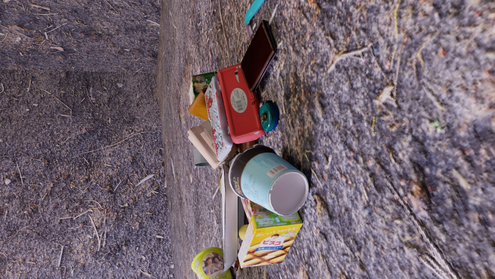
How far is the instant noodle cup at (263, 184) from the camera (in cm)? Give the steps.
Endpoints: (231, 161), (307, 196)
Actual size ≈ 14.5 cm
Apparent size = √((307 − 231)² + (196 − 161)²) = 84 px
Focal length ≈ 350 px
Depth = focal length × actual size / apparent size = 350 × 14.5 / 84 = 60.4 cm
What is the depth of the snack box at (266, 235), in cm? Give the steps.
Endpoints: (240, 267), (298, 213)
Actual size ≈ 14.5 cm
Apparent size = √((298 − 240)² + (267 − 213)²) = 79 px
Depth = focal length × actual size / apparent size = 350 × 14.5 / 79 = 64.2 cm
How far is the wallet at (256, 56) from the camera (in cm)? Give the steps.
Endpoints: (263, 19), (253, 92)
Actual size ≈ 15.3 cm
Apparent size = √((263 − 253)² + (92 − 19)²) = 74 px
Depth = focal length × actual size / apparent size = 350 × 15.3 / 74 = 72.4 cm
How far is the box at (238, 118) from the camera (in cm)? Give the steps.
Endpoints: (239, 64), (219, 161)
Actual size ≈ 22.4 cm
Apparent size = √((239 − 219)² + (161 − 64)²) = 99 px
Depth = focal length × actual size / apparent size = 350 × 22.4 / 99 = 79.2 cm
